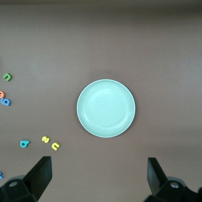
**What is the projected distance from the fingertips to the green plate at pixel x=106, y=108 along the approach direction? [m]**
0.412

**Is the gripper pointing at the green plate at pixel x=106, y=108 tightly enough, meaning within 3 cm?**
yes

